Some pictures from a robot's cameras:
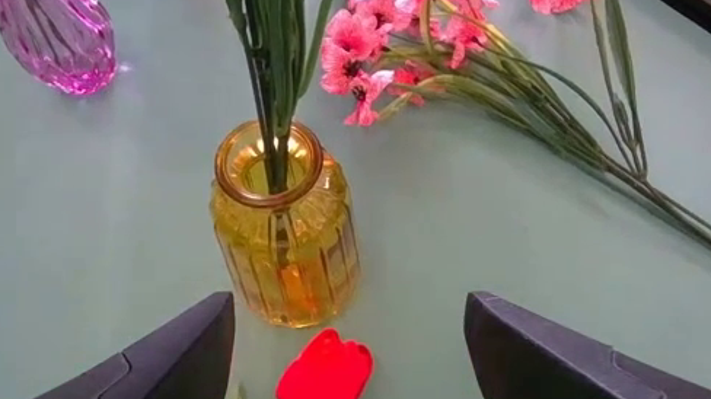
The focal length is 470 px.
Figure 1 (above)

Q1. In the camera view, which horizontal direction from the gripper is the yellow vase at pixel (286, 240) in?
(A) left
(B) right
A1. (A) left

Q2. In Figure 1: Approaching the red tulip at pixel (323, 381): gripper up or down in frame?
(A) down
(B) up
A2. (A) down

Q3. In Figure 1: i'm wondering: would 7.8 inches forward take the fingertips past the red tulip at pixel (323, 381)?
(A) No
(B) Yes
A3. (B) Yes

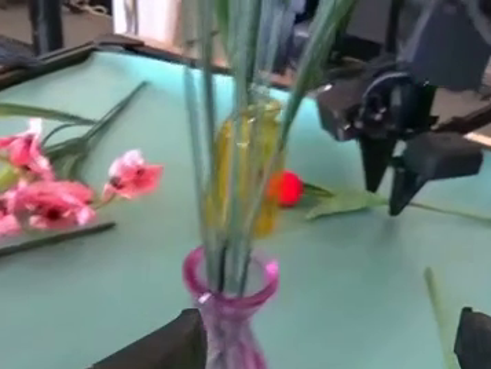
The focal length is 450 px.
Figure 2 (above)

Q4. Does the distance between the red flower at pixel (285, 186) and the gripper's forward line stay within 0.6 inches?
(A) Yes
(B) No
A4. (B) No

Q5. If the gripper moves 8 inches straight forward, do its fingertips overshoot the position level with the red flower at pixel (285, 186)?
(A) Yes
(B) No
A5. (B) No

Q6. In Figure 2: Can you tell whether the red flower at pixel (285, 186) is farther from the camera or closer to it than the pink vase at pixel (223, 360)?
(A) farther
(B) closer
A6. (A) farther

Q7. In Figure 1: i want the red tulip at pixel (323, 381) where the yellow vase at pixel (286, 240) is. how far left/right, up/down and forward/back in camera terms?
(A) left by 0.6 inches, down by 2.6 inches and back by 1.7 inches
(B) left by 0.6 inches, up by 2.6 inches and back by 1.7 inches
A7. (B) left by 0.6 inches, up by 2.6 inches and back by 1.7 inches

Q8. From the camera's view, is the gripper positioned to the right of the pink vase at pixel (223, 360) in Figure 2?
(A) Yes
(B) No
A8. (A) Yes

